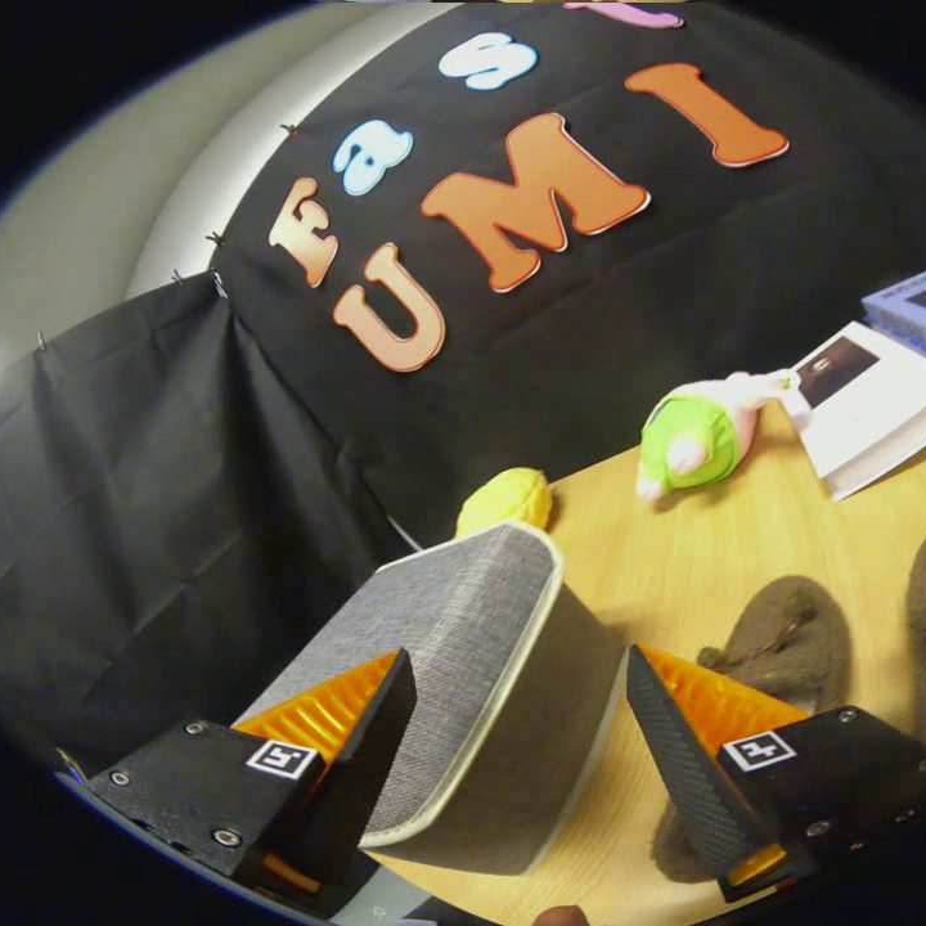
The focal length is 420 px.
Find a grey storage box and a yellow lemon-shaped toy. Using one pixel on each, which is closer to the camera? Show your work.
Grey storage box: at (517, 657), depth ~ 21.8 cm
Yellow lemon-shaped toy: at (512, 499), depth ~ 62.3 cm
Compare the depths: 21.8 < 62.3
Answer: grey storage box
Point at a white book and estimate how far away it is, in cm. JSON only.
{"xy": [877, 400], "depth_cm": 28.2}
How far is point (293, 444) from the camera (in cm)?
109.6
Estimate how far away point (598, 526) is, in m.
0.574
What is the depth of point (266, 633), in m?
0.893
